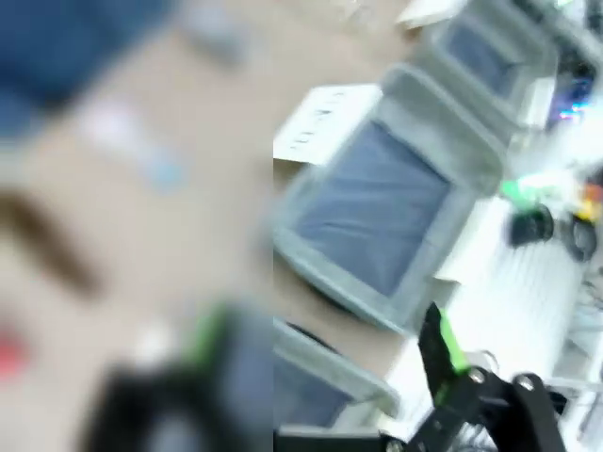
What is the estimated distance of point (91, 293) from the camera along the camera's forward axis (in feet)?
1.203

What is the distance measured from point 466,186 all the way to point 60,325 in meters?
0.600

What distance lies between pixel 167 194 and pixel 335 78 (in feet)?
0.983

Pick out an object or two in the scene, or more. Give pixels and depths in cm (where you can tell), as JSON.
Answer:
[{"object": "red can", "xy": [7, 354]}, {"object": "brown bottle", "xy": [47, 241], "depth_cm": 36.6}]

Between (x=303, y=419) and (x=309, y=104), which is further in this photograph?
(x=309, y=104)

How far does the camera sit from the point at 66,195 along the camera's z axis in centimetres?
38.3

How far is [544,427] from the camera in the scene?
0.066 m

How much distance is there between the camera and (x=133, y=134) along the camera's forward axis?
415 mm

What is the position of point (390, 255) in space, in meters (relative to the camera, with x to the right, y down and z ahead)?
(0.117, 0.033, 0.442)

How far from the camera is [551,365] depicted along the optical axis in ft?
2.081

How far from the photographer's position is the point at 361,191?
45.1 cm

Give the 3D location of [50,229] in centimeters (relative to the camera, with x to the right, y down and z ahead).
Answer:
(-33.5, -0.2, 36.9)

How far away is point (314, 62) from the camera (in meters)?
0.484

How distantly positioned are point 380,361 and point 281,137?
31.6 cm

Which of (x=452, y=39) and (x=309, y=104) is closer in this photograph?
(x=309, y=104)

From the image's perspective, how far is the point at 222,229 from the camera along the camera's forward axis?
414 millimetres

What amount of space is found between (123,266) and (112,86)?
271 millimetres
